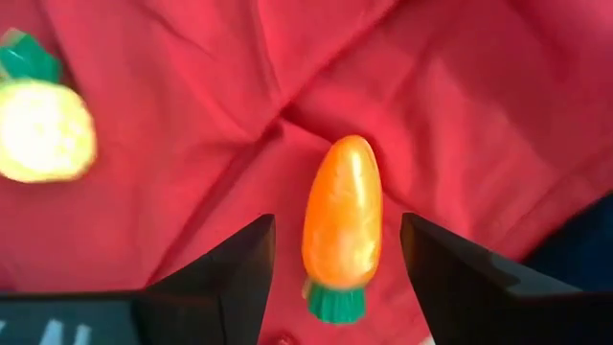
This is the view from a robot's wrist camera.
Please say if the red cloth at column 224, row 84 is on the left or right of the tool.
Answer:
Should be left.
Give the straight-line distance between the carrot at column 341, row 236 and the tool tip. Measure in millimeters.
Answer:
31 millimeters away.
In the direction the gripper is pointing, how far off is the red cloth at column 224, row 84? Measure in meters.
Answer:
0.060 meters or so.
